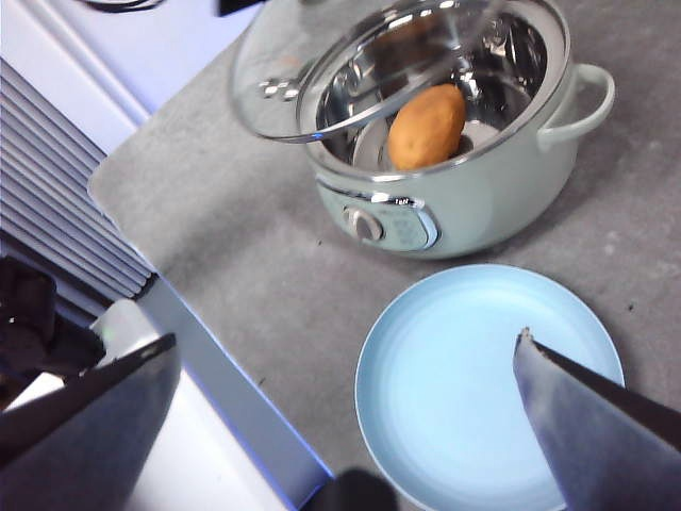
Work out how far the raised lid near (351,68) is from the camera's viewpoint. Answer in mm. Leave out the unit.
490
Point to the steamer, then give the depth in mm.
(468,160), 345 millimetres
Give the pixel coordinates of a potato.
(427,127)
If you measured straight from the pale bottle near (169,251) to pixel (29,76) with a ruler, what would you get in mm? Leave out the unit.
not visible
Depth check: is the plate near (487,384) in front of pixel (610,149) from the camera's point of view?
yes
